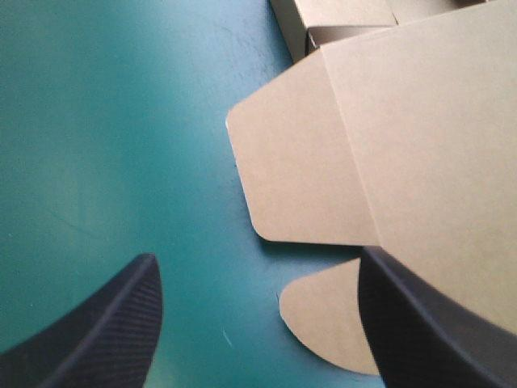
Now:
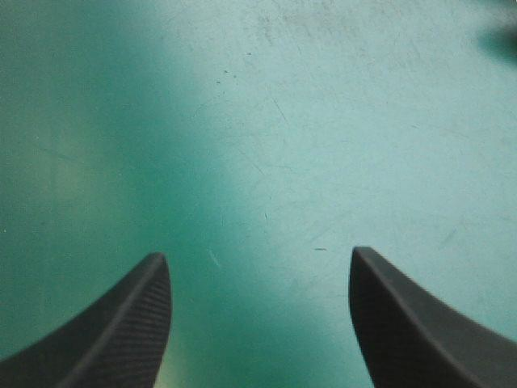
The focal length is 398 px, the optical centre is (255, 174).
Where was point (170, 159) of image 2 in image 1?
[190, 241]
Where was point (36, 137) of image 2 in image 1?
[68, 215]
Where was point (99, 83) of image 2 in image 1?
[127, 165]
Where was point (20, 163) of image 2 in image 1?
[52, 241]
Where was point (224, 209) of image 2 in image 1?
[240, 292]
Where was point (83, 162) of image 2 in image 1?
[110, 242]
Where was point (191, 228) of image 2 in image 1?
[208, 310]
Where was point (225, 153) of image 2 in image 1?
[242, 236]
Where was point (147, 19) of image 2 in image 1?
[173, 106]
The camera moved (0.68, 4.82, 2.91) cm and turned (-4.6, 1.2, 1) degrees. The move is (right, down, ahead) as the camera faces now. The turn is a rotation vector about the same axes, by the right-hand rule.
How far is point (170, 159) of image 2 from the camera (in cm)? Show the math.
Same point in image 1: (190, 241)
Lens distortion: small
Without the rotation = (190, 241) rotated by (4.6, -1.2, -1) degrees = (183, 210)
Parallax in y = 210 - 159 = 51 px
Pixels from centre = 210 - 174 = 36 px
Depth = (focal length * move down - pixels from centre * move ahead) / parallax = (398 * 4.82 - 36 * 2.91) / 51 = (1918.36 - 104.76) / 51 = 1813.6 / 51 = 35.6 cm
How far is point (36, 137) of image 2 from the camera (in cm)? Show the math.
Same point in image 1: (68, 215)
Lens distortion: small
Without the rotation = (68, 215) rotated by (4.6, -1.2, -1) degrees = (59, 186)
Parallax in y = 186 - 137 = 49 px
Pixels from centre = 186 - 174 = 12 px
Depth = (focal length * move down - pixels from centre * move ahead) / parallax = (398 * 4.82 - 12 * 2.91) / 49 = (1918.36 - 34.92) / 49 = 1883.44 / 49 = 38.4 cm
